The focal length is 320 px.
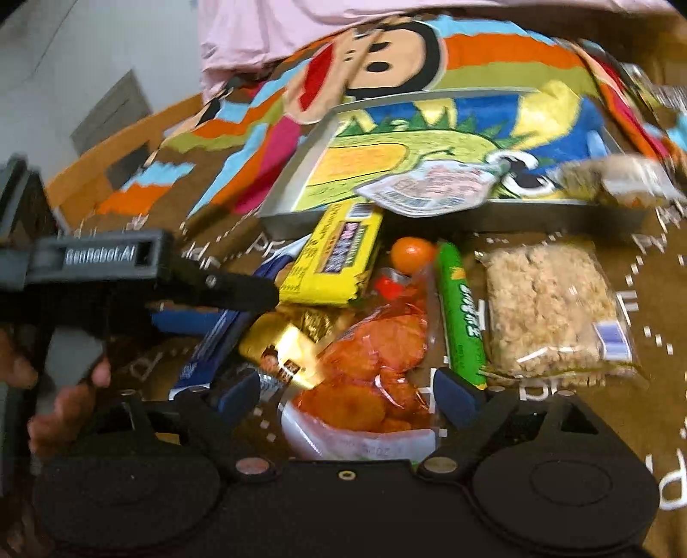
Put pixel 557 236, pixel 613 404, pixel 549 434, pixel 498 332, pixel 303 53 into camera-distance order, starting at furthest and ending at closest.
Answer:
1. pixel 303 53
2. pixel 557 236
3. pixel 498 332
4. pixel 613 404
5. pixel 549 434

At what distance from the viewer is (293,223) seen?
29.0cm

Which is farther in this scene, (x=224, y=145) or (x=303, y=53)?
(x=303, y=53)

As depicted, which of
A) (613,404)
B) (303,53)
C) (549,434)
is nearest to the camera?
(549,434)

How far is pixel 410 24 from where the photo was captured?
441mm

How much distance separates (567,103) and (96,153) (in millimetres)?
796

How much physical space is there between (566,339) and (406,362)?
0.079 m

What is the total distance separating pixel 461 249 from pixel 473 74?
1.171 ft

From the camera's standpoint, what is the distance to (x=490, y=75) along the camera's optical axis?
36.2 centimetres

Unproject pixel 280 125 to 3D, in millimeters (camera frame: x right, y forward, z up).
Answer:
(-95, 400, 239)

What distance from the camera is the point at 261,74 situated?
703 millimetres

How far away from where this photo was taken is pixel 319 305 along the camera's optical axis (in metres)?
0.190

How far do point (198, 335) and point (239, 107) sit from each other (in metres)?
0.681

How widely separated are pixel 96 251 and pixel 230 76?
84.5cm

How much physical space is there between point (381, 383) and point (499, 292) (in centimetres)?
8.2

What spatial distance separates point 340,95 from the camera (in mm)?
428

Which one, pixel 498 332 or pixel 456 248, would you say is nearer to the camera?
pixel 498 332

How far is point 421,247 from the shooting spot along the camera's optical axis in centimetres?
21.4

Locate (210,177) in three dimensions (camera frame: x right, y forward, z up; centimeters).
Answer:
(-19.0, 39.2, 16.3)

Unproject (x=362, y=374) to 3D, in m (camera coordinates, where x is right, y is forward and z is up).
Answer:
(0.007, 0.148, -0.037)

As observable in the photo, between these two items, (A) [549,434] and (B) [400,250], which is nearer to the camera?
(A) [549,434]

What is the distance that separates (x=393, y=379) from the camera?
14.8 cm

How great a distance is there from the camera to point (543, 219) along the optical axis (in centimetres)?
20.2
